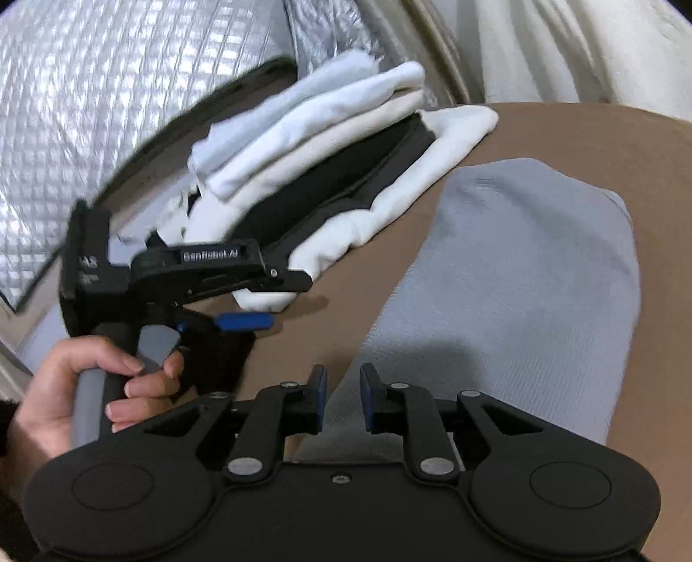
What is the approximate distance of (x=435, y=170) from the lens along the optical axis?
411 mm

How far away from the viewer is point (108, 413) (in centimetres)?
16.1

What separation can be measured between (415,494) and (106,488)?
58 mm

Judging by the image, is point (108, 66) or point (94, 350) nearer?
point (94, 350)

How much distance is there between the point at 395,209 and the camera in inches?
15.61

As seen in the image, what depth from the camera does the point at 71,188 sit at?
0.657 meters

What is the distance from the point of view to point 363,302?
0.340m

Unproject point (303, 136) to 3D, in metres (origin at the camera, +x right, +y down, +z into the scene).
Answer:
(-0.047, -0.162, 0.341)

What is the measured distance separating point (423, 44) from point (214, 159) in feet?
3.511

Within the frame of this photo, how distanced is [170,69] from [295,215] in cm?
71.2

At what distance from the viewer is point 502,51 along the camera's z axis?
0.641 m

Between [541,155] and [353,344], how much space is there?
360mm

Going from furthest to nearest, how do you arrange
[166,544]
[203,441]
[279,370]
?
[279,370], [203,441], [166,544]

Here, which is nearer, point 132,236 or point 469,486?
point 469,486

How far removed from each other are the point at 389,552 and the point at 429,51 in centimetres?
134.9

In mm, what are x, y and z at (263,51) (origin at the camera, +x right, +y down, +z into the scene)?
(-226, -658, 747)

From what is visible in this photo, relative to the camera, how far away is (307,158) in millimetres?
353

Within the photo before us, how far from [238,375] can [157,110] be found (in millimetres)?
774

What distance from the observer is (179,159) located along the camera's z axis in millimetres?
907

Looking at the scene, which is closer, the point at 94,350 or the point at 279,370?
the point at 94,350

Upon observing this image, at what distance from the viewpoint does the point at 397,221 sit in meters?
0.404

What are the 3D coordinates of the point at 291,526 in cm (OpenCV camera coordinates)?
(-0.8, 3.8, 4.1)

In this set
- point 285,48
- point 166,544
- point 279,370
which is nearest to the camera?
point 166,544
